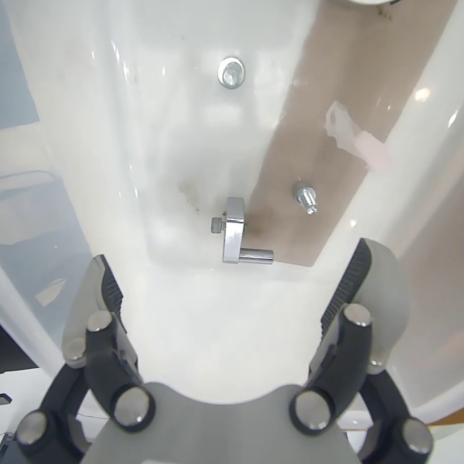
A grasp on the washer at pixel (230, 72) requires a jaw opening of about 1.3 cm.
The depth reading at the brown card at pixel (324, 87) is 11.6 cm.
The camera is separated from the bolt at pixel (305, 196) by 14.3 cm.
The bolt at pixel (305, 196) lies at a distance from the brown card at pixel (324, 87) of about 5.5 cm.
